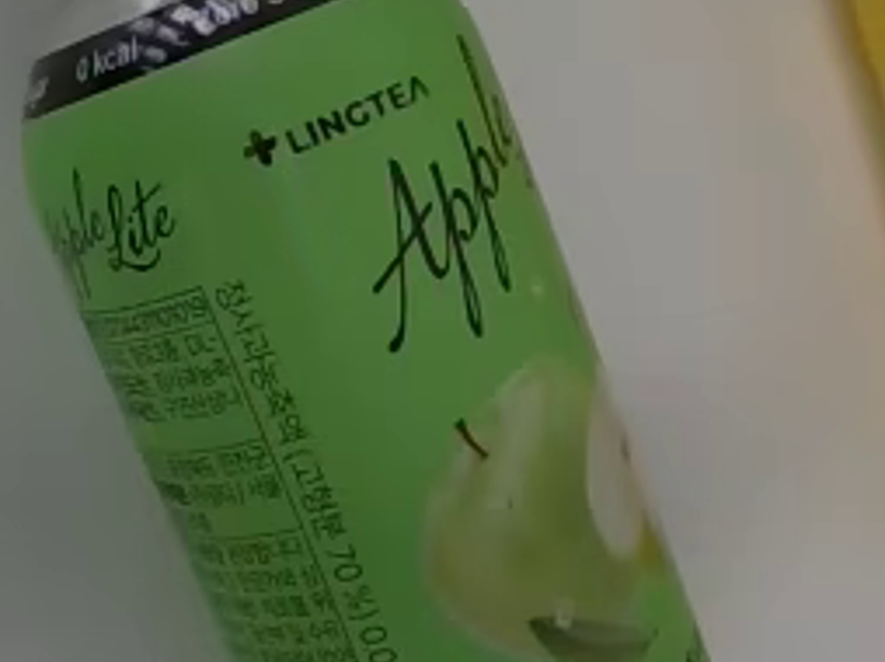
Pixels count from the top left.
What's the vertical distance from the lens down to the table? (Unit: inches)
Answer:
about 8.1 inches
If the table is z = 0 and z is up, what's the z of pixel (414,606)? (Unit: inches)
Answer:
about 2.4 inches
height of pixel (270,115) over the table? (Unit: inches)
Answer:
about 2.4 inches
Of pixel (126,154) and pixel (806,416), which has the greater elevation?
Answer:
pixel (126,154)
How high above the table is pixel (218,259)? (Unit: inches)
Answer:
about 2.2 inches
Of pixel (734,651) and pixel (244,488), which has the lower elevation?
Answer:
pixel (734,651)
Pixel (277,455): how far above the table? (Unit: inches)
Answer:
about 2.2 inches
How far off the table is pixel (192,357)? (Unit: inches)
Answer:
about 2.0 inches
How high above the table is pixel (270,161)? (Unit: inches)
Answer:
about 2.4 inches
